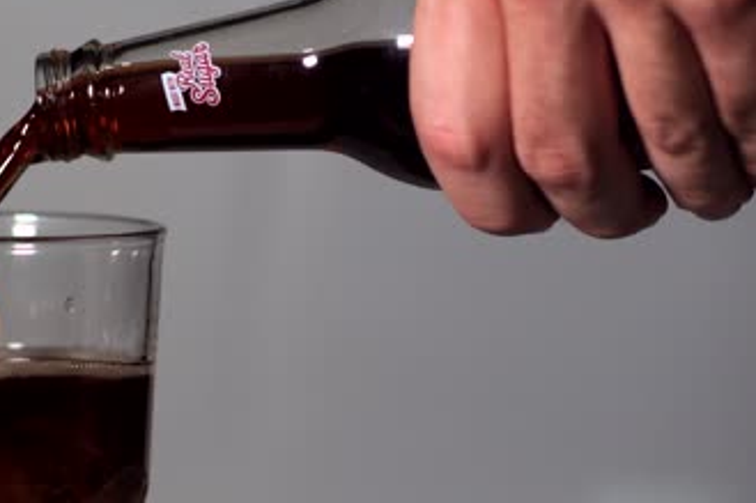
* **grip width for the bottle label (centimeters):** 1.4
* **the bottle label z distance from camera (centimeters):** 56.0
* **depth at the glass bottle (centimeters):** 56.2
